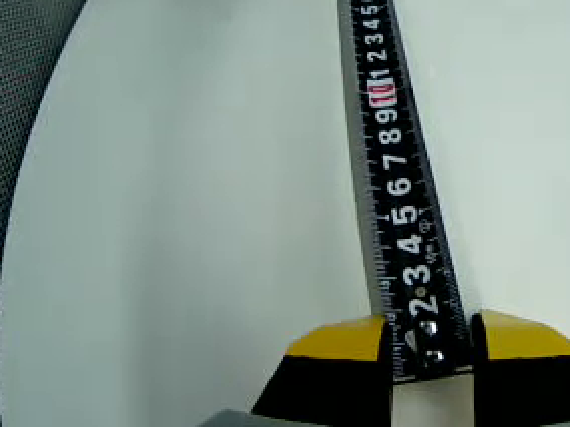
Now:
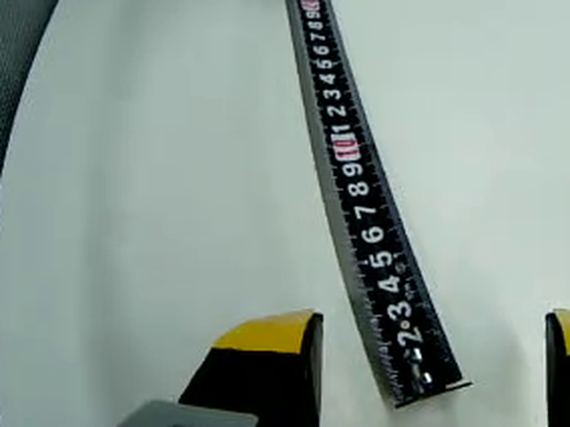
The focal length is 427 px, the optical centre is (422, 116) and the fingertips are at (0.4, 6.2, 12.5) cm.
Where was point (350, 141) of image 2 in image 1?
[391, 105]
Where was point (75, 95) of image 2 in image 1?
[111, 70]
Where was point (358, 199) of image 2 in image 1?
[392, 173]
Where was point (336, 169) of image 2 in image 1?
[370, 138]
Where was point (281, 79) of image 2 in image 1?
[327, 55]
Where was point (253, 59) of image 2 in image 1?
[299, 36]
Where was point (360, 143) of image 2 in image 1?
[402, 107]
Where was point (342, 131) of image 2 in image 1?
[383, 98]
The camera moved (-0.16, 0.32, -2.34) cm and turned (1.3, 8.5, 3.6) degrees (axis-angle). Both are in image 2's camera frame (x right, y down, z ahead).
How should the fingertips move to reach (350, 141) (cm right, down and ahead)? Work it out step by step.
Same point in image 1: (391, 105)
Lens distortion: too large to triangulate
Depth by eye ~ 17.6 cm
Right of the camera = (x - centre x) * depth / focal length = (350 - 422) * 17.6 / 427 = -3.0 cm
Down from the camera = (y - centre y) * depth / focal length = (141 - 116) * 17.6 / 427 = 1.0 cm
Offset = (right, down, depth) - fingertips = (-3.0, 1.0, 17.6) - (0.4, 6.2, 12.5) = (-3.4, -5.2, 5.1) cm
Would closing now pinch that exact spot? no
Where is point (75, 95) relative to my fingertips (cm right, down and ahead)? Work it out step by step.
Same point in image 1: (111, 70)
Lens distortion: too large to triangulate
Depth by eye ~ 19.5 cm
Right of the camera ~ -21.0 cm
Down from the camera ~ -1.3 cm
Offset = (right, down, depth) - fingertips = (-21.0, -1.3, 19.5) - (0.4, 6.2, 12.5) = (-21.4, -7.5, 7.0) cm
Would closing now pinch that exact spot? no
